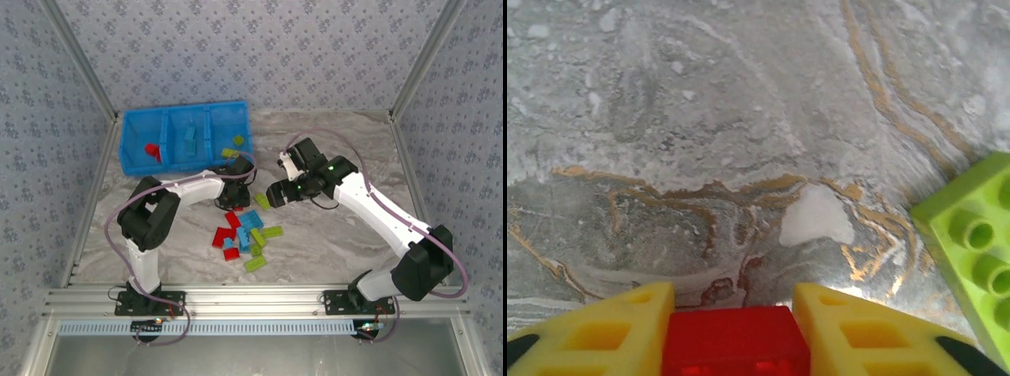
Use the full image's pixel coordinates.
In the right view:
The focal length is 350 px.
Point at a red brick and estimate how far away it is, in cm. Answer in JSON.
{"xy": [735, 347], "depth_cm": 7.6}
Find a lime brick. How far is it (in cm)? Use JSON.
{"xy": [975, 242], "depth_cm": 9.2}
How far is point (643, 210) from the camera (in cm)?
8.9
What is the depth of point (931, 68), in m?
0.09
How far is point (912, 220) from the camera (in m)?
0.10
